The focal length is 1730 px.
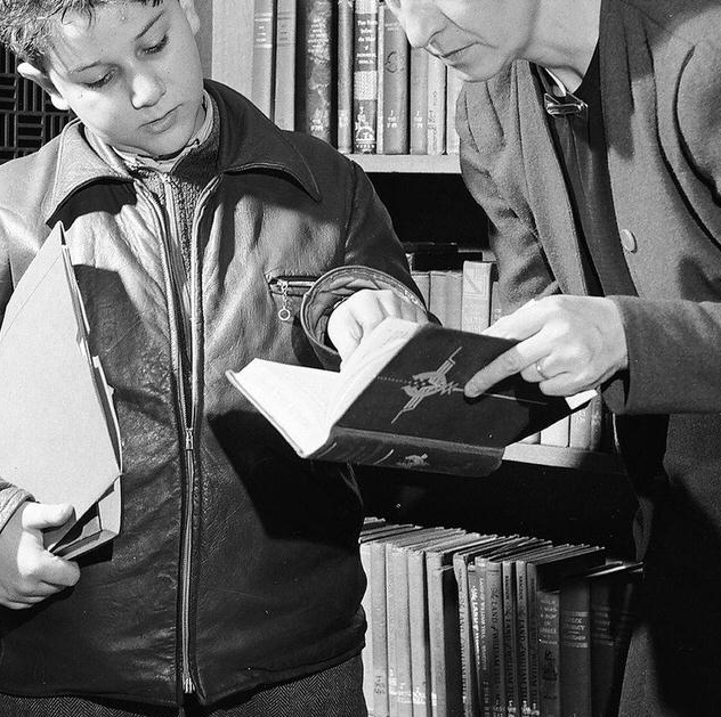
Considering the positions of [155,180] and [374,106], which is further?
[374,106]

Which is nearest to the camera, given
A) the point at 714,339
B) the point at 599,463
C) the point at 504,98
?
the point at 714,339

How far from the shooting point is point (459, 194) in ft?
9.78

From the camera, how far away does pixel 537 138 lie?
1743 millimetres

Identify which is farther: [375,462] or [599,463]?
[599,463]

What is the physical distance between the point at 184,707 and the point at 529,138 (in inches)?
29.1

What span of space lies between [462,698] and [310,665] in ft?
2.25

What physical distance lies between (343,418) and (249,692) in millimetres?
618

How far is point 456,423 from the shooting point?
4.97 feet

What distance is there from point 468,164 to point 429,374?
1.74 feet

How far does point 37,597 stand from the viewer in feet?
5.95

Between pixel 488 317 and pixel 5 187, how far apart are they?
0.84 metres

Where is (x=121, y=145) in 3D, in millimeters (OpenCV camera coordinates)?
(-273, -243, 1962)

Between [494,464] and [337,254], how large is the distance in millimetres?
537

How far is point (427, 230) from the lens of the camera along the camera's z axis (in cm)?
304

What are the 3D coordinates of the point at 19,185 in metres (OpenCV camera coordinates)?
(-0.40, -0.20, 2.00)

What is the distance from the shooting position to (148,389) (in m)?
1.91

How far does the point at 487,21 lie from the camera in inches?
63.0

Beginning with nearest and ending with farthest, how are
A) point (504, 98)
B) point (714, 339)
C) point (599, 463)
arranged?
1. point (714, 339)
2. point (504, 98)
3. point (599, 463)

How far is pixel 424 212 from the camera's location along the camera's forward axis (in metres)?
3.04

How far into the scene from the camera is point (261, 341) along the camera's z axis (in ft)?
6.37

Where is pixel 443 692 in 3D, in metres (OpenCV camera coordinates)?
(0.12, 0.50, 2.63)

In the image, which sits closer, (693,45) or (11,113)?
(693,45)
